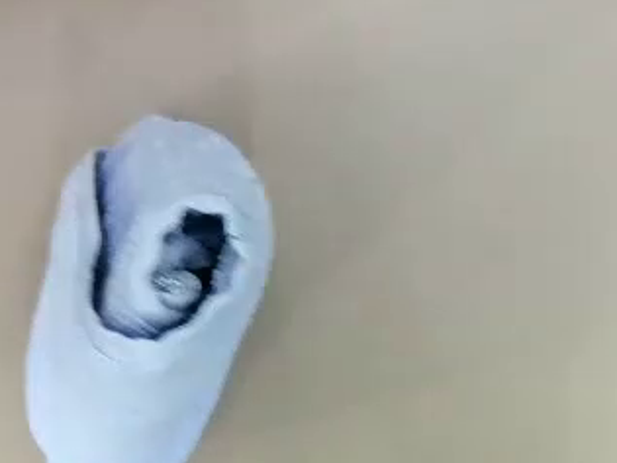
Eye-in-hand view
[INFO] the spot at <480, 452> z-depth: 373 mm
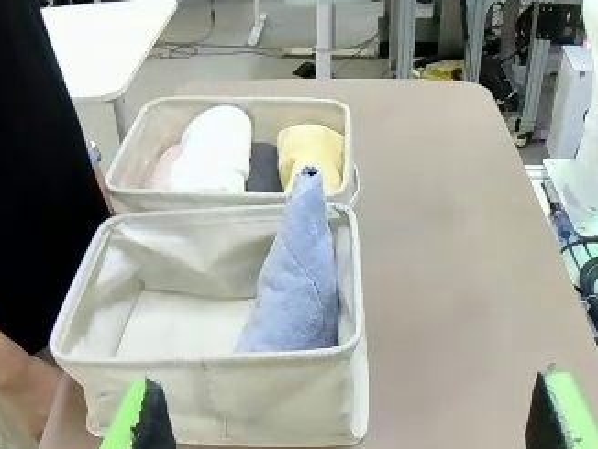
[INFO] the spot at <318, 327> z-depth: 624 mm
